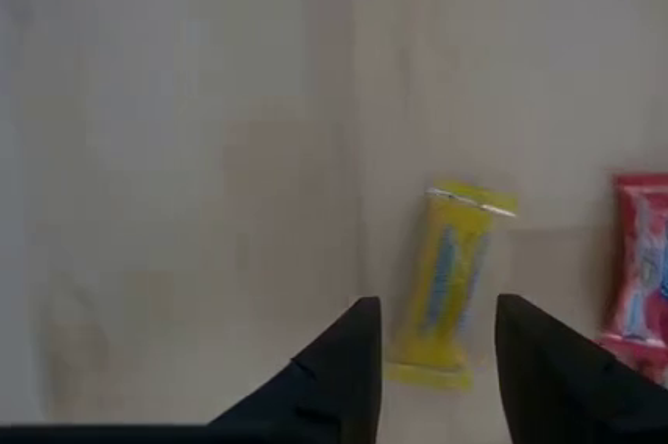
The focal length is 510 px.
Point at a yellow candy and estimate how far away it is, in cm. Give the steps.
Location: (427, 361)
Endpoints: (428, 383), (474, 187)
Size in the image = sqrt((474 - 428)^2 + (383 - 187)^2) = 201 px
Actual size: about 6.1 cm
Depth = focal length * actual size / size in the image = 510 * 6.1 / 201 = 15.5 cm
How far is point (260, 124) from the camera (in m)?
0.143
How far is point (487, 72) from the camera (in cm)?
15.1
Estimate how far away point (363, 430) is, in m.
0.079
